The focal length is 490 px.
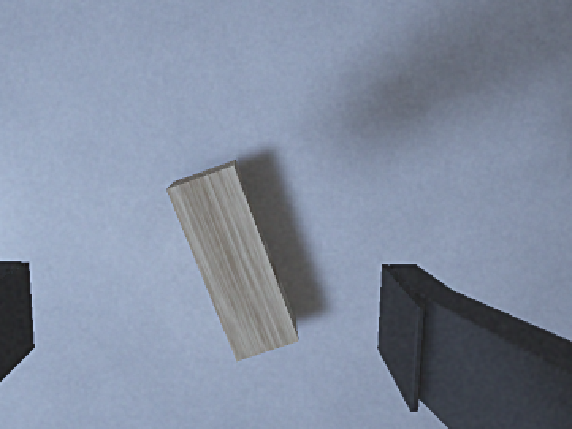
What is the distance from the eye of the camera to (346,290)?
239 millimetres

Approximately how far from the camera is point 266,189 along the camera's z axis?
0.23 meters

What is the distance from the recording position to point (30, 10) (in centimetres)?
20.0

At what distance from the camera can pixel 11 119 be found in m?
0.21

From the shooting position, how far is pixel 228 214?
20.8cm

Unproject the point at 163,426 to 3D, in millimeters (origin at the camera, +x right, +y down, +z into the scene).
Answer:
(-63, 109, 254)

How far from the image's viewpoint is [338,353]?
24.8 cm

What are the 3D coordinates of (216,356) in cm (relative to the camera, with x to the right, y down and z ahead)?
(-3.5, 7.1, 24.5)

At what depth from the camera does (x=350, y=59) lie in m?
0.21

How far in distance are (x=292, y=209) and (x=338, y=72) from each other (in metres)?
0.07

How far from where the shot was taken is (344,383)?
0.25 meters
